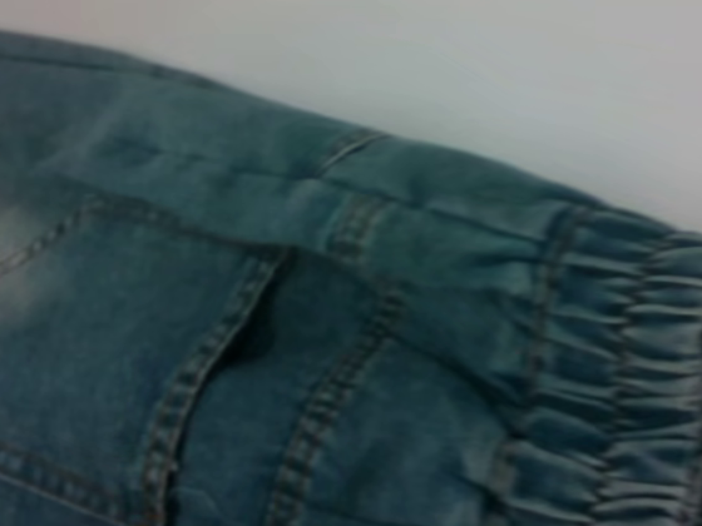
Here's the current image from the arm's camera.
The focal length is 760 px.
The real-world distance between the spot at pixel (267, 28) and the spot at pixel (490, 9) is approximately 0.10 m.
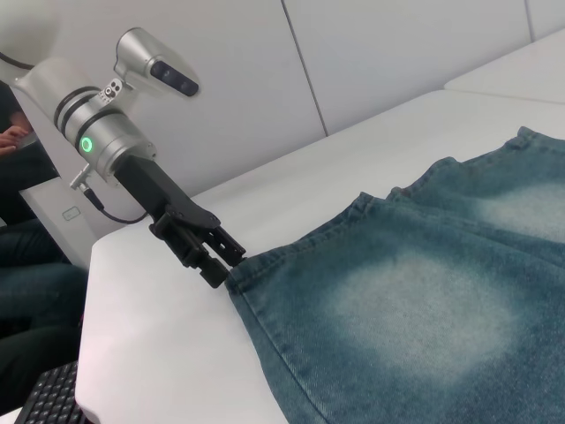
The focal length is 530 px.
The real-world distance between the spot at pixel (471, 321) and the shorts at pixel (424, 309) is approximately 0.04 m.
